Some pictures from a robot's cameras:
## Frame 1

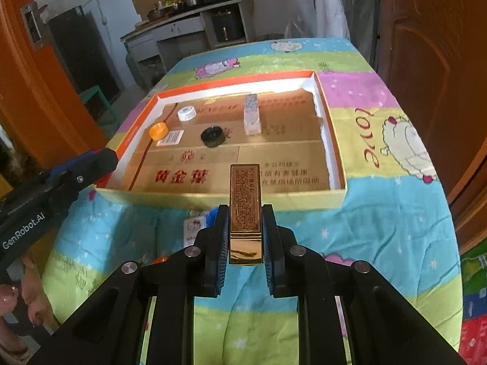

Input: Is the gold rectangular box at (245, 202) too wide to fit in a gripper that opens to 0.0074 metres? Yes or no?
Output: Yes.
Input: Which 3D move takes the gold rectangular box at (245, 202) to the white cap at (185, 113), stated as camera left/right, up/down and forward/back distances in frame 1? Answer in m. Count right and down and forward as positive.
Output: [-0.098, -0.095, +0.207]
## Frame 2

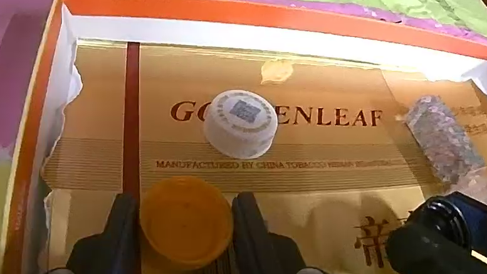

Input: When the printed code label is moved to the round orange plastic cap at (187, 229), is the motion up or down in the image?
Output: down
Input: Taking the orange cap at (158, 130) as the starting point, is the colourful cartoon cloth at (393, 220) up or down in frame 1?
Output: down
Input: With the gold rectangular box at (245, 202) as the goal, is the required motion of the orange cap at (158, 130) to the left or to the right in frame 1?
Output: right
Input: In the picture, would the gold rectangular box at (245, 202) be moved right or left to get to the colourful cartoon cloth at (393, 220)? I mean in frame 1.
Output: right
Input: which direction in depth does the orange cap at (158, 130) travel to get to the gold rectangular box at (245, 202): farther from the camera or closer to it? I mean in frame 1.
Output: closer
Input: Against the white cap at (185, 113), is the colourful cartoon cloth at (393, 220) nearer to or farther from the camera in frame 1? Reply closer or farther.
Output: closer
